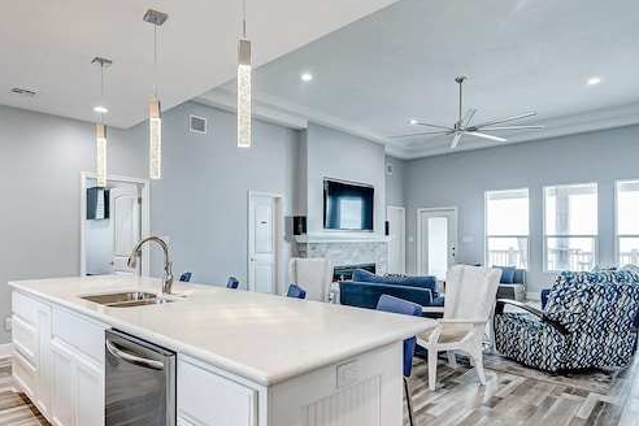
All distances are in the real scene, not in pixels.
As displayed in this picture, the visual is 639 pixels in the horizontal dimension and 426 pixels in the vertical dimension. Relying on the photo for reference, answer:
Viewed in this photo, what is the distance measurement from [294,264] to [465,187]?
17.9ft

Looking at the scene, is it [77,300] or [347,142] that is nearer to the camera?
[77,300]

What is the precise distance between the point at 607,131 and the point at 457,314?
243 inches

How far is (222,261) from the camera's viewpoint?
233 inches

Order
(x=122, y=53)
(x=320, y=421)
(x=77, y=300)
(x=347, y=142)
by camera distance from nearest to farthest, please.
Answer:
(x=320, y=421) < (x=77, y=300) < (x=122, y=53) < (x=347, y=142)

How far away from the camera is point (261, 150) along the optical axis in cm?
662

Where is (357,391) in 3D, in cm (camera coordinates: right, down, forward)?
(13, 63, 139)

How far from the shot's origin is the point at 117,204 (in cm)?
549

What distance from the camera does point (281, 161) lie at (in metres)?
6.94

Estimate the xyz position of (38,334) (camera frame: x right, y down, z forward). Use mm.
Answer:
(-1825, 787, 2428)

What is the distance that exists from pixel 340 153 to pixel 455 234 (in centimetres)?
357

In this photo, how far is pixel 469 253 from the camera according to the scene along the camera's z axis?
30.4 ft

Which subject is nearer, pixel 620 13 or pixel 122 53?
pixel 122 53

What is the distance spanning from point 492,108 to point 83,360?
22.7ft

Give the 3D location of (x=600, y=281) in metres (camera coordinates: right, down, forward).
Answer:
(2.51, 0.62, 3.79)

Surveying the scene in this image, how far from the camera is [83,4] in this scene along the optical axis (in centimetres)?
242

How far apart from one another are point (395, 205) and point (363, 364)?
8854 millimetres

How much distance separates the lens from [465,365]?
402cm

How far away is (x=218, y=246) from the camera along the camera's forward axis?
19.4 ft

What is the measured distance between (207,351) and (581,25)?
4807 millimetres

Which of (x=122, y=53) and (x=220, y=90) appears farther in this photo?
(x=220, y=90)

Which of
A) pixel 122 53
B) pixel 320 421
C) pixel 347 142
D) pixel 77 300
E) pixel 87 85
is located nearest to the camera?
pixel 320 421

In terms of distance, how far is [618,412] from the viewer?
2970 mm
